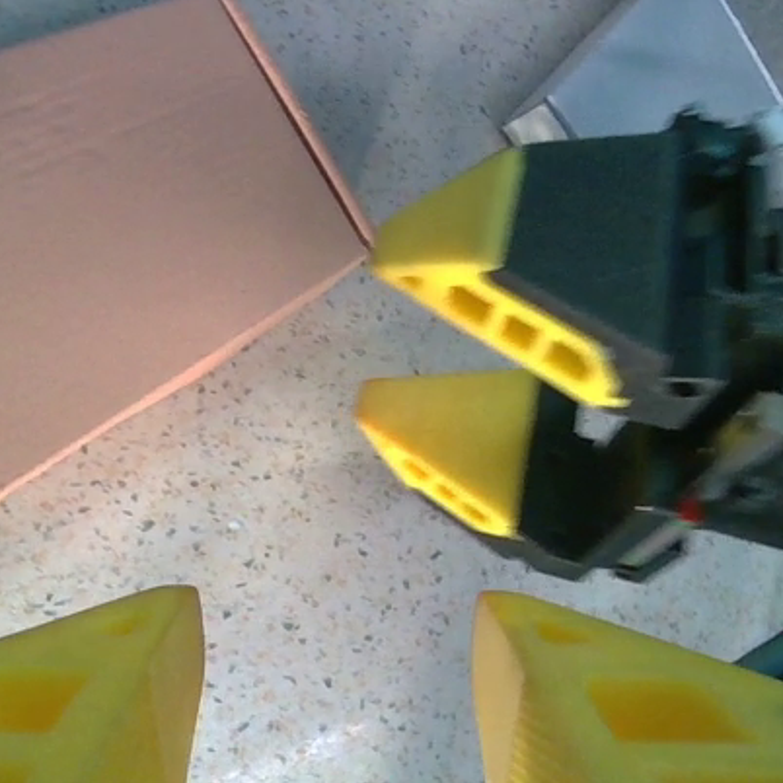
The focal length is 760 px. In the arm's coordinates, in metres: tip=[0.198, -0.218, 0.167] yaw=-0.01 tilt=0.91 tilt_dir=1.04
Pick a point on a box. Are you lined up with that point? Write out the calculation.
Box: at (36, 232)
Going straight down, the gripper lands at: (49, 595)
Gap right in the picture ≈ -0.023 m
Gap up in the picture ≈ 0.093 m
Picture right, in the arm's axes = (cos(yaw), sin(yaw)) = (cos(-0.01), sin(-0.01)) = (1.000, -0.010)
Picture up, in the arm's axes = (-sin(yaw), cos(yaw)) = (0.010, 1.000)
Move = gap right × picture right + gap up × picture up = -0.023 × (1.000, -0.010) + 0.093 × (0.010, 1.000) = (-0.022, 0.093) m
Target = tip + move = (0.198, -0.218) + (-0.022, 0.093) = (0.176, -0.125) m
Distance to move = √((-0.022)² + 0.093²) = 0.096 m
Lined up (within 0.02 m)? 0.096 ≥ 0.02, so no
